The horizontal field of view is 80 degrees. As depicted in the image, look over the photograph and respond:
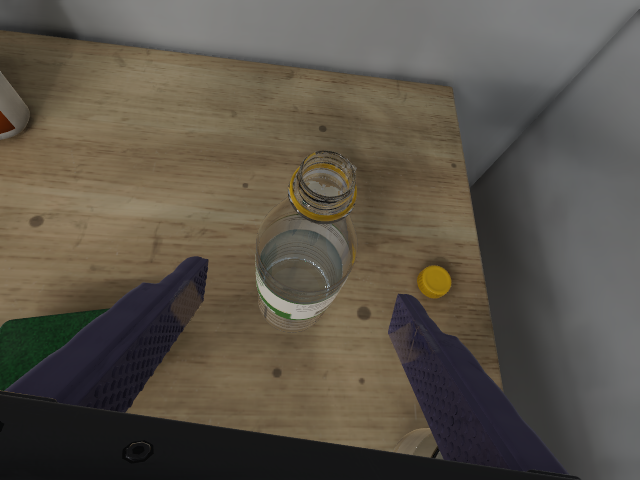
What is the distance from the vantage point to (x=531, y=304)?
1.797ft

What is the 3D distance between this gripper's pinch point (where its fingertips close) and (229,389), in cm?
16.4

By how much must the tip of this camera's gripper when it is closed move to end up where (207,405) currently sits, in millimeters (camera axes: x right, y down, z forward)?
(-82, 105, 109)

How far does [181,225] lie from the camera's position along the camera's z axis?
37.5 centimetres

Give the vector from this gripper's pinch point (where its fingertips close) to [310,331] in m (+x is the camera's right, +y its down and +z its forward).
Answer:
(0.001, 0.053, 0.145)

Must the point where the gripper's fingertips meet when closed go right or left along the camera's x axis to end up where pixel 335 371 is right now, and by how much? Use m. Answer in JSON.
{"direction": "right", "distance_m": 0.024}

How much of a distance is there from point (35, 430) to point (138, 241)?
0.326 meters

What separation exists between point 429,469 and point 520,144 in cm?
63.2

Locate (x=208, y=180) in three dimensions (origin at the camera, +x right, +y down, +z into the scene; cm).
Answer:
(-11.6, -6.2, 39.9)

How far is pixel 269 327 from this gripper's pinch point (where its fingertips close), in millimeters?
154

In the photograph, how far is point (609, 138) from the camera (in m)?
0.438

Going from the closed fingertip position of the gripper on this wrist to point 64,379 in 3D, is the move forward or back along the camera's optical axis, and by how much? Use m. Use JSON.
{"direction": "back", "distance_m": 0.115}

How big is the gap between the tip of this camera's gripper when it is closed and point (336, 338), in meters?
0.160

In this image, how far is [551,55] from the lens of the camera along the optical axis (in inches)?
18.40

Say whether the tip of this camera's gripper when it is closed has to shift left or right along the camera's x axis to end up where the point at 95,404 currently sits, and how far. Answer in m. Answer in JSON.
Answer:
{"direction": "left", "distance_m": 0.045}

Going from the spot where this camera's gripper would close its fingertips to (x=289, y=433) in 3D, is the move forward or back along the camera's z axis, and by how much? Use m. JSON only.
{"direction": "forward", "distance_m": 0.109}

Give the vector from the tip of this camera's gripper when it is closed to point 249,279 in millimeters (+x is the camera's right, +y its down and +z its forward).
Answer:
(-56, 7, 157)

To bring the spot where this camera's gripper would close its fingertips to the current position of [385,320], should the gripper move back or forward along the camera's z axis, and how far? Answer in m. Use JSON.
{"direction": "forward", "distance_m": 0.159}

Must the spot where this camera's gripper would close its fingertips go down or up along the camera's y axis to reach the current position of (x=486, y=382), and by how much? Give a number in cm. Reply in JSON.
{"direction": "down", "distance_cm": 1.8}

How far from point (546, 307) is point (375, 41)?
0.410 meters
